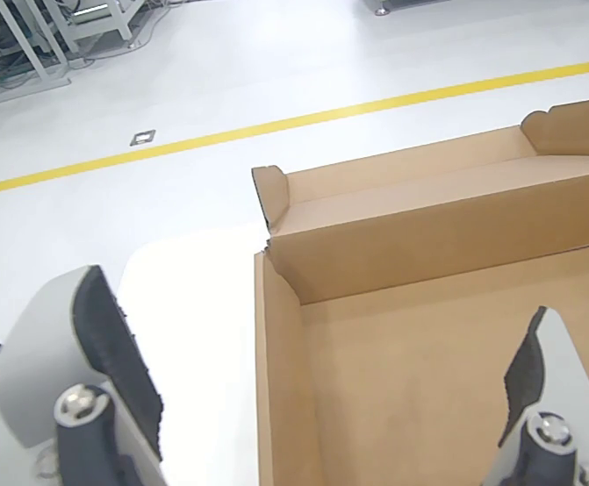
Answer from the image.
**Question:** Which one's nearer, the spot at pixel (22, 247) or the spot at pixel (569, 172)? Use a full sentence.
**Answer:** Measured from the camera, the closer of the spot at pixel (22, 247) and the spot at pixel (569, 172) is the spot at pixel (569, 172).

**Question:** How much larger is the depth of the spot at pixel (123, 124) than that of the spot at pixel (520, 186)? Use a full sentence.
**Answer:** The depth offset of the spot at pixel (123, 124) relative to the spot at pixel (520, 186) is 2.16 m.

**Question:** From this vantage point, how far off is the spot at pixel (321, 11)? Use a full sentence.
**Answer:** In this image, the depth of the spot at pixel (321, 11) is roughly 3.13 m.

**Question:** Which is the more distant of the spot at pixel (175, 193) and the spot at pixel (261, 93)? Use a full sentence.
**Answer:** Comparing how far the spot at pixel (175, 193) and the spot at pixel (261, 93) are from the camera, the farther is the spot at pixel (261, 93).

